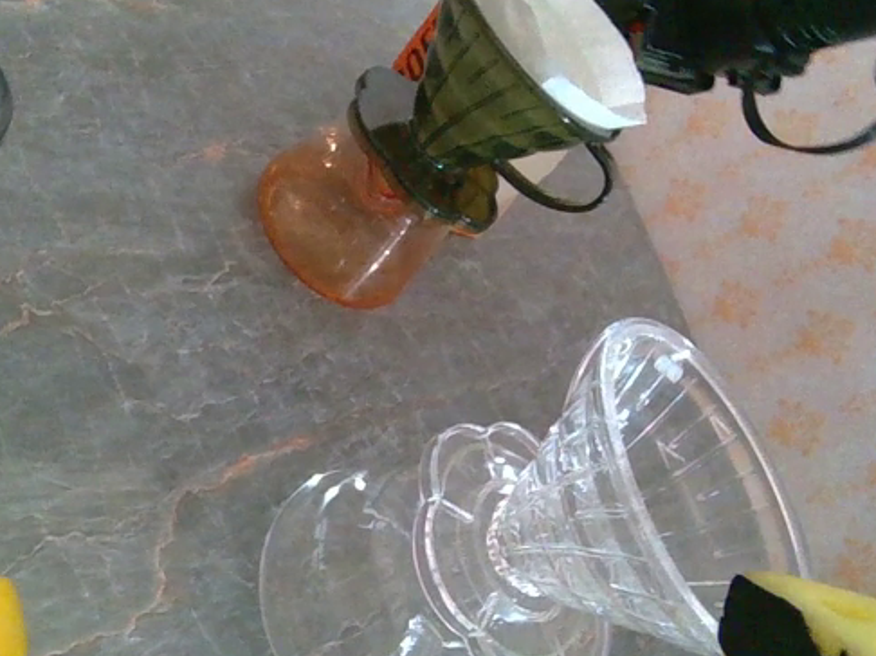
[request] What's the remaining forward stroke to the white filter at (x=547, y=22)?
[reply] about 230 mm
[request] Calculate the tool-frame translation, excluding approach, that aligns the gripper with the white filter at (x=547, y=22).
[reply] right: 67 mm and up: 67 mm
